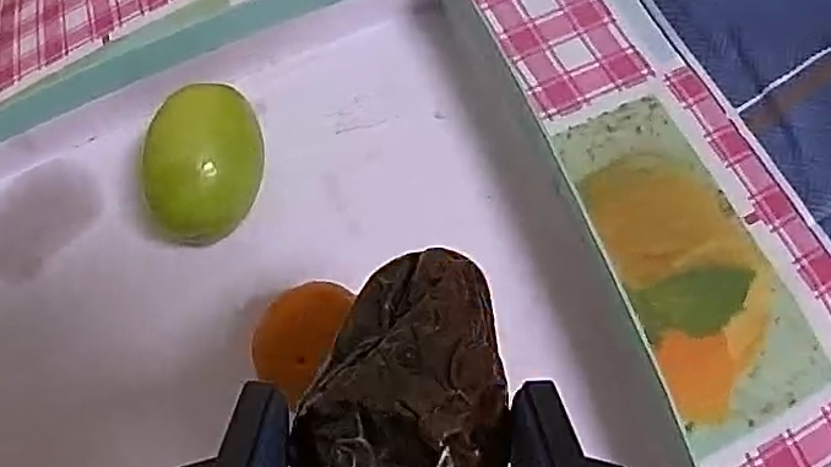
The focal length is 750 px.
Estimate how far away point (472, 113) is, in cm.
24.6
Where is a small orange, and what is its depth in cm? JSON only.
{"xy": [295, 332], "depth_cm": 18.9}
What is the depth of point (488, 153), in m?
0.238
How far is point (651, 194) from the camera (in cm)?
22.6
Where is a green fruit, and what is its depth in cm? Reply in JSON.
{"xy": [200, 145], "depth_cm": 21.7}
